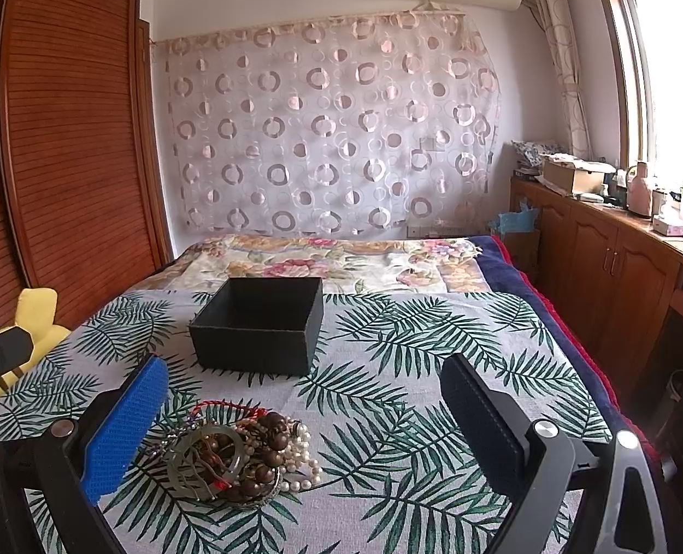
- Is point (218, 397) more remote from the camera than point (359, 237)? (Y/N)
- N
- how far apart point (111, 31) and point (143, 142)
- The segment joining point (111, 31) and point (143, 142) has a length of 1.8 ft.
- i need the depth for point (269, 213)
- In camera coordinates, point (269, 213) has a depth of 7.4 ft.
- What's the depth of point (143, 142) in this frame?
- The estimated depth of point (143, 142) from the camera is 3.9 ft.
- Can you tell if point (87, 315) is more than 7 ft away from the camera? (Y/N)
- N
